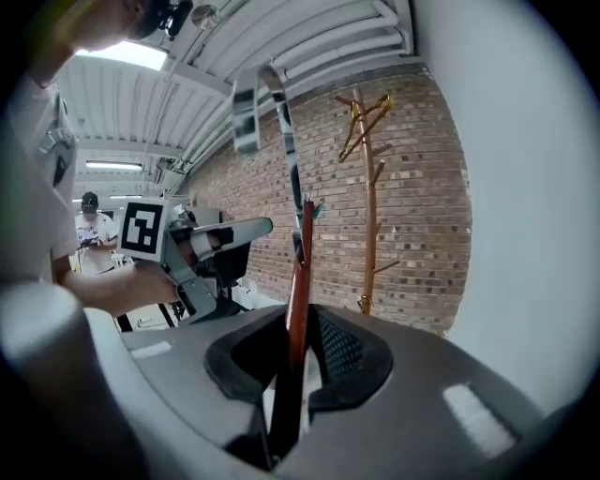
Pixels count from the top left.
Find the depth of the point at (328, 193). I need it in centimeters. 102cm
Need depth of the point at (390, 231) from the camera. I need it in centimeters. 83cm
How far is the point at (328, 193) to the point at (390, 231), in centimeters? 51cm
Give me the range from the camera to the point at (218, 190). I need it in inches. 73in
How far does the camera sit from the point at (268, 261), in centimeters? 145cm
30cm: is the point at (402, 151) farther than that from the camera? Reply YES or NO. YES
